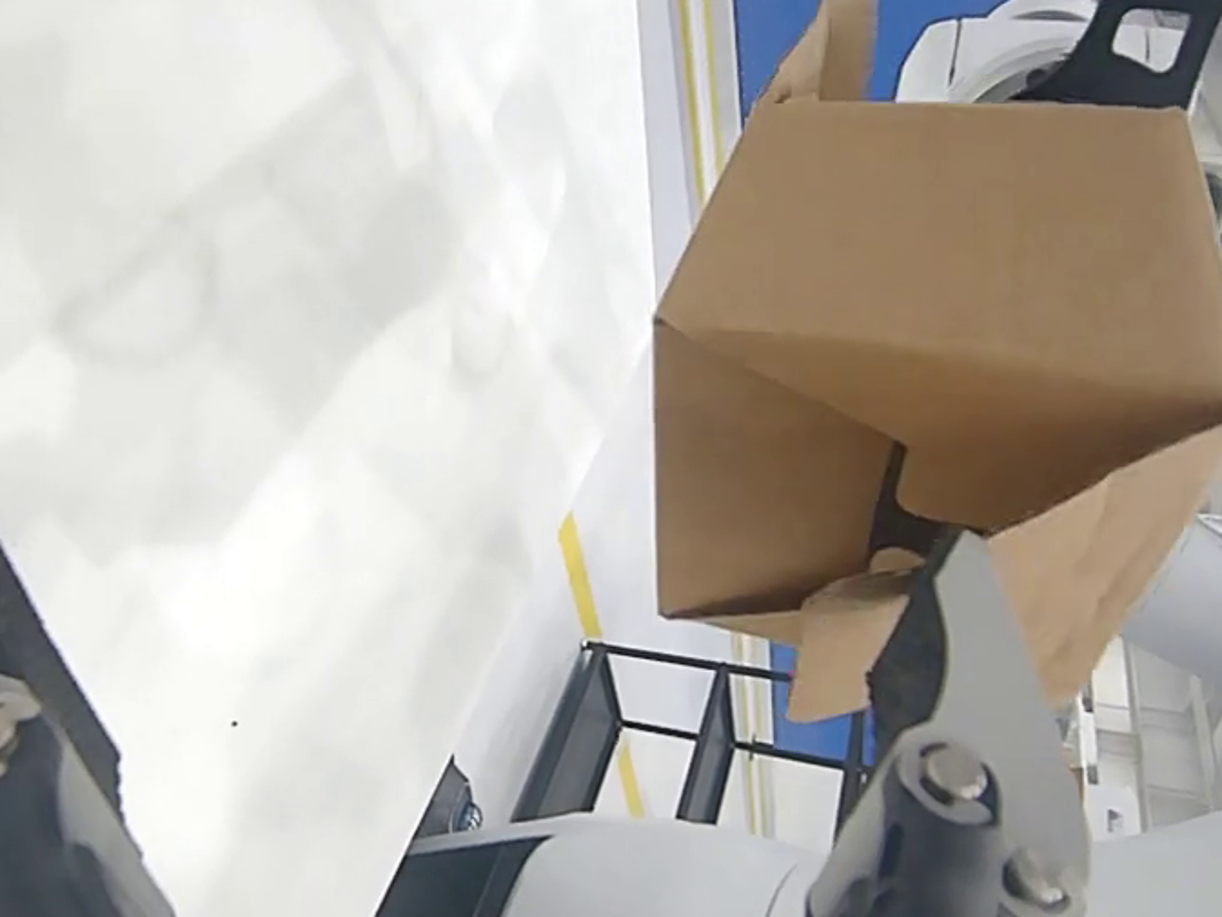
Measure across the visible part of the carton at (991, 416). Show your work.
Real size ~ 8.6 cm
Opposite edges: (678, 270), (1194, 512)
Apparent size = sqrt((1194 - 678)**2 + (512 - 270)**2) = 570 px
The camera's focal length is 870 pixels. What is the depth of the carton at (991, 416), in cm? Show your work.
Distance = focal length * real size / apparent size = 870 * 8.6 / 570 = 13.1 cm
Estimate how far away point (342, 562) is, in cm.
36.3
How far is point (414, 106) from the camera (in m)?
0.373
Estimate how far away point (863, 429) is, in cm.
14.1
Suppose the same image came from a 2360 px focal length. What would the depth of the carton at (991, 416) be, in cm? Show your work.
Distance = focal length * real size / apparent size = 2360 * 8.6 / 570 = 35.6 cm
